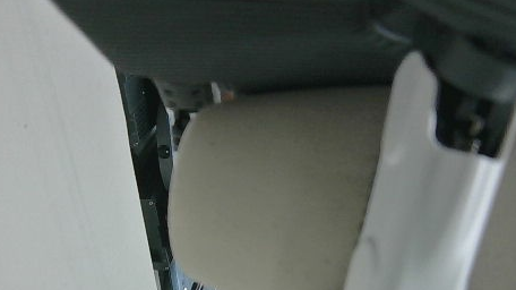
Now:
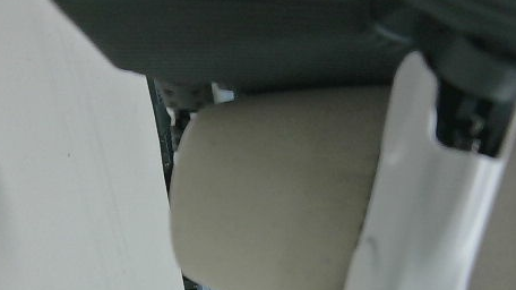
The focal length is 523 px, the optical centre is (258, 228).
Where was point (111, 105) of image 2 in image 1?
[73, 79]
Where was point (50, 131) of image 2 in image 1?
[5, 101]
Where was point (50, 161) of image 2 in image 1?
[5, 131]
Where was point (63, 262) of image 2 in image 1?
[20, 234]
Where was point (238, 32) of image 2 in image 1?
on the gripper
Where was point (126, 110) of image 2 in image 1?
[89, 85]
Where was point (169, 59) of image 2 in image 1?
on the gripper
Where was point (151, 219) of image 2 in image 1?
[116, 196]
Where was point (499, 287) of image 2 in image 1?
moved
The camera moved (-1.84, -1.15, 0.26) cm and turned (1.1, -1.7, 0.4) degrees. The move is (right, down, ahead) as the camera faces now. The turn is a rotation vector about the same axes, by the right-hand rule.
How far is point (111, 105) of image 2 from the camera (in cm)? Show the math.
In image 1: (73, 79)
Lens distortion: small
Without the rotation = (73, 79) rotated by (-1.1, 1.7, -0.4) degrees = (90, 92)
Shift in x = 90 - 111 = -21 px
Pixels from centre = 90 - 258 = -168 px
Depth = (focal length · move right - pixels from centre · move ahead) / shift = (523 · (-1.84) - (-168) · 0.26) / (-21) = (-962.32 - (-43.68)) / (-21) = -918.64 / (-21) = 43.7 cm
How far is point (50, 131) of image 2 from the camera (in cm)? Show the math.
In image 1: (5, 101)
Lens distortion: small
Without the rotation = (5, 101) rotated by (-1.1, 1.7, -0.4) degrees = (24, 115)
Shift in x = 24 - 50 = -26 px
Pixels from centre = 24 - 258 = -234 px
Depth = (focal length · move right - pixels from centre · move ahead) / shift = (523 · (-1.84) - (-234) · 0.26) / (-26) = (-962.32 - (-60.84)) / (-26) = -901.48 / (-26) = 34.7 cm
